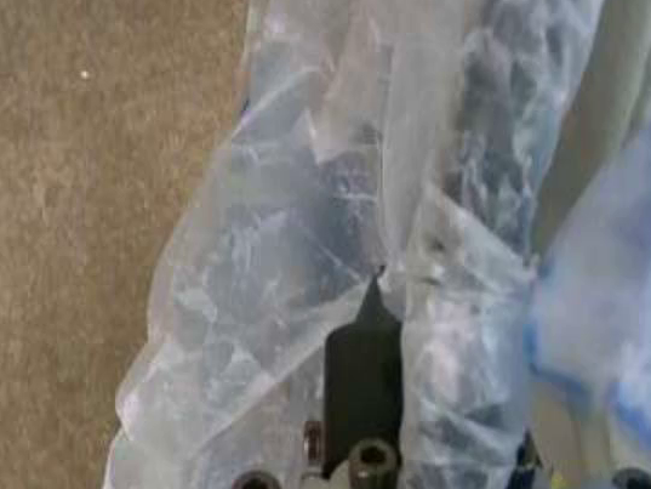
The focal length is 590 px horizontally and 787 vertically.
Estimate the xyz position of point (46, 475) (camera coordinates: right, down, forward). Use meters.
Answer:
(-0.176, 0.109, 0.366)

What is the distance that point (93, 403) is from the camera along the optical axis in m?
0.38

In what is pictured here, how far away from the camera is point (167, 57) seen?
1.505 feet

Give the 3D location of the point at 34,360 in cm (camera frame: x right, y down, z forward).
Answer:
(-19.2, 5.8, 38.8)

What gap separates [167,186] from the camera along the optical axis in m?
0.43

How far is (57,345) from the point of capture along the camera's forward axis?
0.39 meters

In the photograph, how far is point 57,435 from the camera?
0.37m

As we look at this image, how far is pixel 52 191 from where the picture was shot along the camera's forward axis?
0.42 m

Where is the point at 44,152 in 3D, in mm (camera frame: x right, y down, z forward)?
(-202, -49, 433)

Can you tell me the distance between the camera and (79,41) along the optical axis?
0.46 meters

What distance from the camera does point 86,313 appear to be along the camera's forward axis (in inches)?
15.66

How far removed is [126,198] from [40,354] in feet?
0.32

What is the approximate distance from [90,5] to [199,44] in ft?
0.29

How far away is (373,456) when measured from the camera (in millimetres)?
105
